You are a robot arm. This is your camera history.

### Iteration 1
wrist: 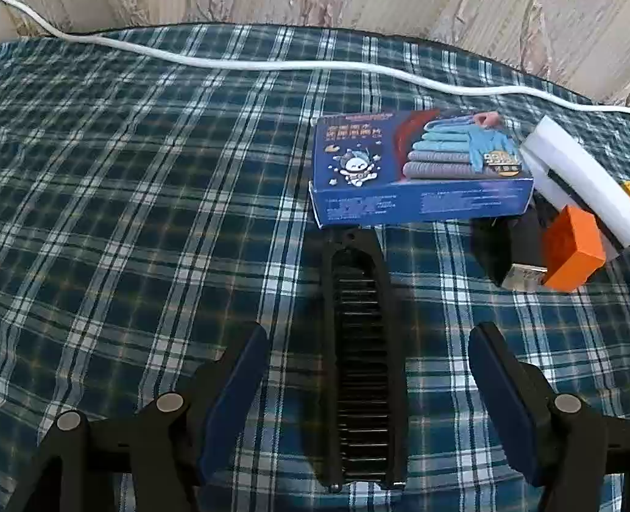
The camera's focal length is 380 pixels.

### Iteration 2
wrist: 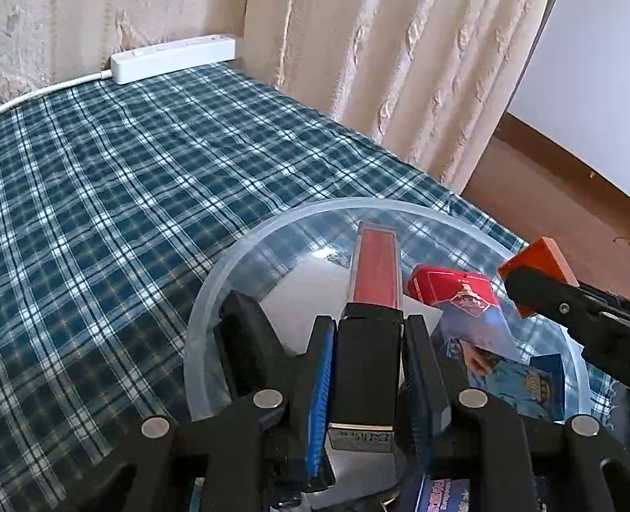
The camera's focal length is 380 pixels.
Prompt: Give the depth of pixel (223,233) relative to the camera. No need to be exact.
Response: 25 centimetres.

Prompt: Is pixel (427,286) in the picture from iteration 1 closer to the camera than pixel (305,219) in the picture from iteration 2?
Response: Yes.

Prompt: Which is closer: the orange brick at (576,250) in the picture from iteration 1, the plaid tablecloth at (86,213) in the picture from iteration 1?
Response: The orange brick.

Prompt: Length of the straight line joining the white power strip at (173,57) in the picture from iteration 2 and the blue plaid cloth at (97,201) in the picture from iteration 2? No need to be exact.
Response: 26 centimetres.

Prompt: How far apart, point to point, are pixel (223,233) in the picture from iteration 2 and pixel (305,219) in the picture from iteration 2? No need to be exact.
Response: 6 centimetres.

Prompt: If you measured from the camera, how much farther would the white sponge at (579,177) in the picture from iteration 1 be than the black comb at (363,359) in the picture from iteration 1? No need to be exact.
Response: 3 centimetres.

